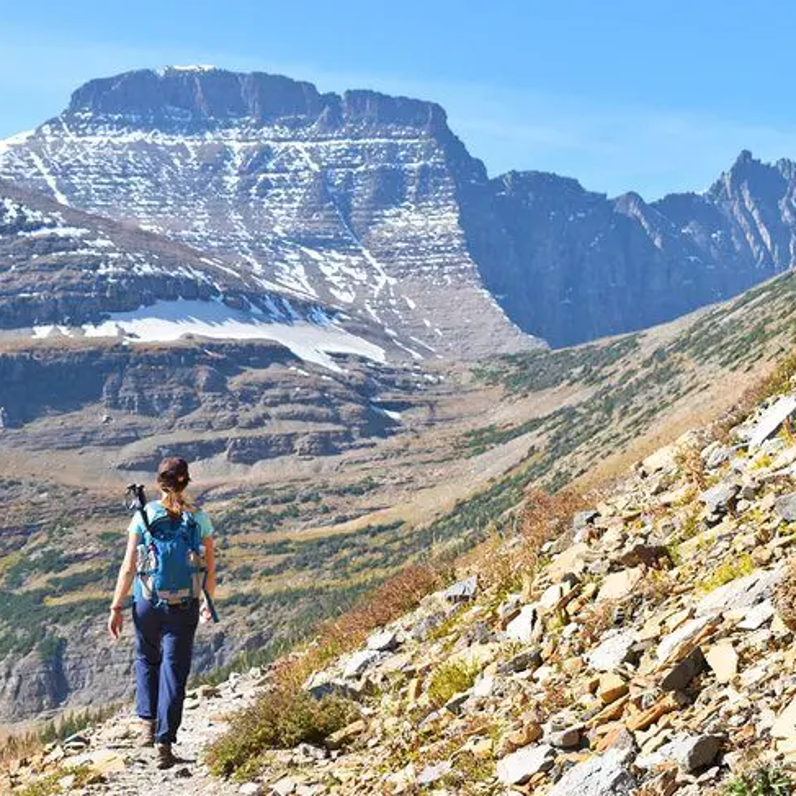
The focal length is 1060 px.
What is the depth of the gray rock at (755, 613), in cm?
824.2
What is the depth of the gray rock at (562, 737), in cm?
828.9
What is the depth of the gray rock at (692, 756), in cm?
702.3
